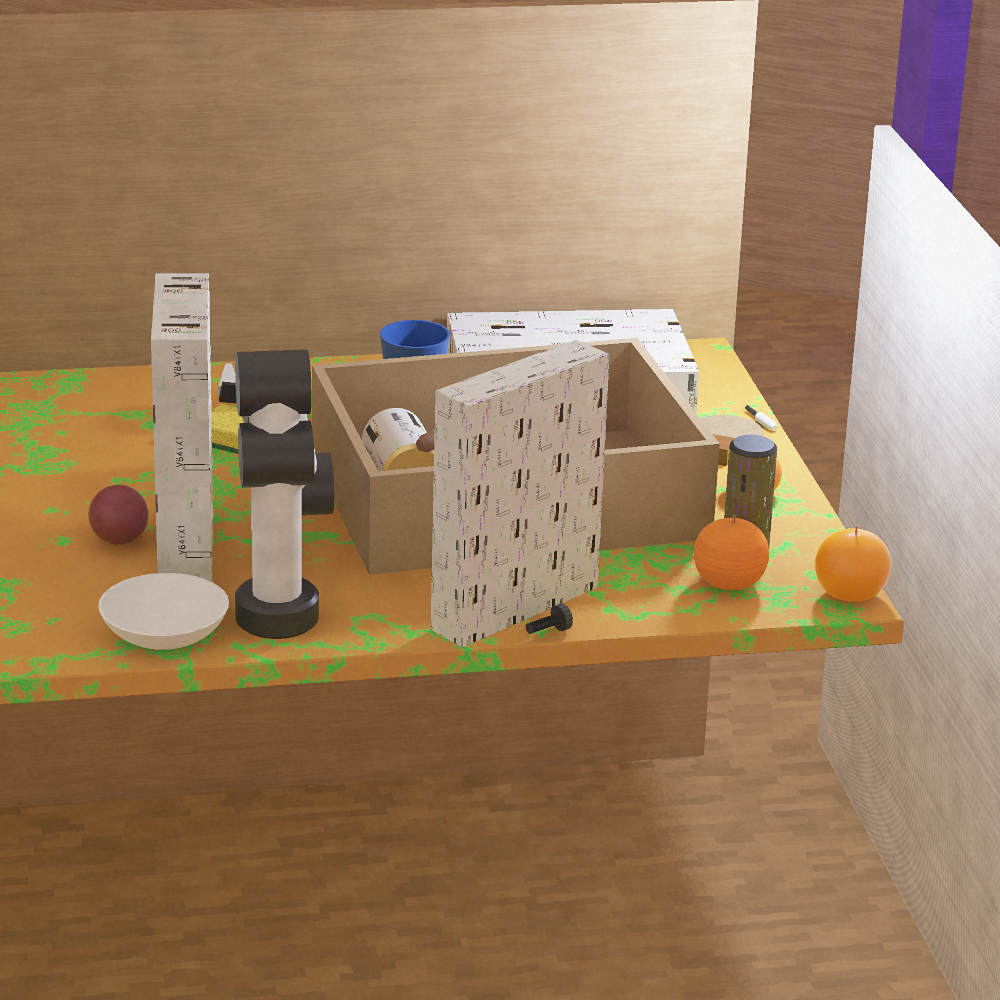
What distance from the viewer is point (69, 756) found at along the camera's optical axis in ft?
12.626

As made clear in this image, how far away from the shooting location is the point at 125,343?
3591 millimetres

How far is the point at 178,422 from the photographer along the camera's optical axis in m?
2.997

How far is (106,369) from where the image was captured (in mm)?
3595

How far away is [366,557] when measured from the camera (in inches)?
123.46

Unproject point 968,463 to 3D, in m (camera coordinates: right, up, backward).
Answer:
(0.557, 0.043, -3.387)

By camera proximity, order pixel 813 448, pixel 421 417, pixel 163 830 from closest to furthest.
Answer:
pixel 421 417
pixel 163 830
pixel 813 448

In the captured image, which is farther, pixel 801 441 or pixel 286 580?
pixel 801 441

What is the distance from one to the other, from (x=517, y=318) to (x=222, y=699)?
67.6 cm

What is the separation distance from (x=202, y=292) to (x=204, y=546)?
274 millimetres

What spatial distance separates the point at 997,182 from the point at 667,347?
196.3cm

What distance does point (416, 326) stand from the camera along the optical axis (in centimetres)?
350.1

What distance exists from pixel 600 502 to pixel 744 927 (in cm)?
83.7

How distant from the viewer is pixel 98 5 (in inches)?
227.85

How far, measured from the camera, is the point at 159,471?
302.1 cm

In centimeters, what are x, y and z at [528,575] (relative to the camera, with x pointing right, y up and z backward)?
(3.0, -8.0, -302.7)

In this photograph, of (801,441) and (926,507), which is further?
(801,441)

